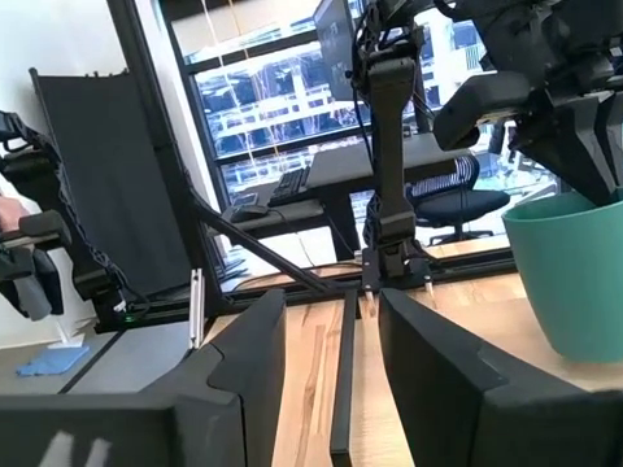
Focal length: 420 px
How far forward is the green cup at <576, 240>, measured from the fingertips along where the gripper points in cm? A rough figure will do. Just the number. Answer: 13
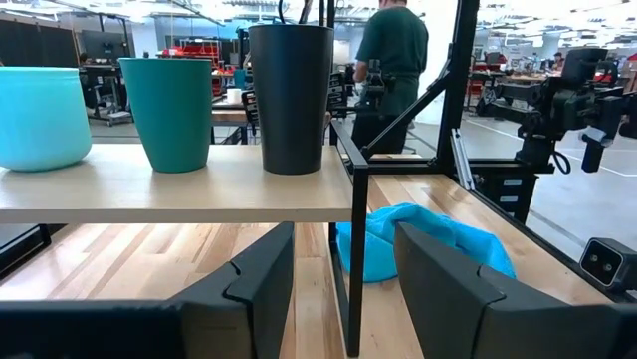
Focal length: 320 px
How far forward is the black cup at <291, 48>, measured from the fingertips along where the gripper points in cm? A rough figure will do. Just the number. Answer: 18
